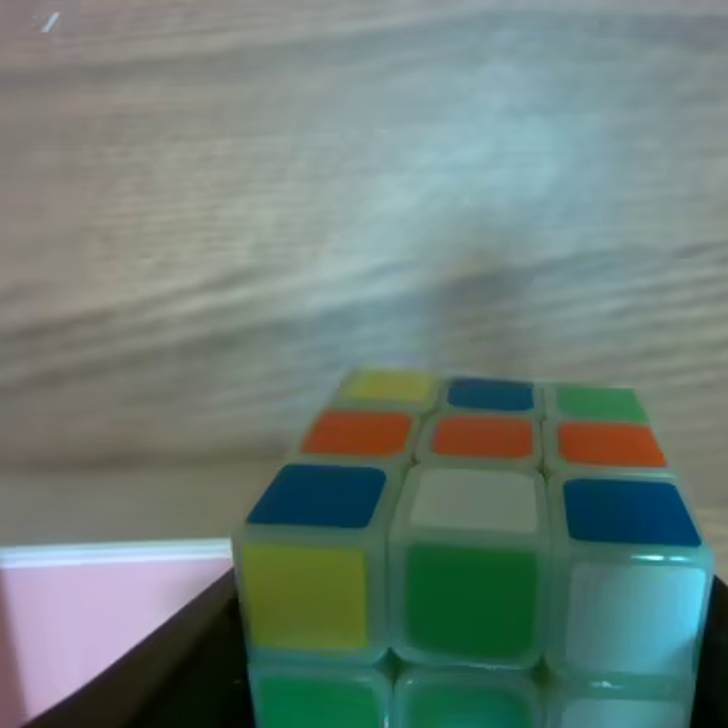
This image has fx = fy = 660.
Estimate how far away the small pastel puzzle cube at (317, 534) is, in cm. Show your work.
True span ≈ 2.2 cm
Opposite edges: (312, 656), (320, 464)
Span in the image = √((320 - 312)² + (656 - 464)²) = 192 px
Depth = focal length · true span / span in the image = 660 · 2.2 / 192 = 7.6 cm
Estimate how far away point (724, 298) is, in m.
0.288
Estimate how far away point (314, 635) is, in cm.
7.5
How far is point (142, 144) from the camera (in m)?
0.285
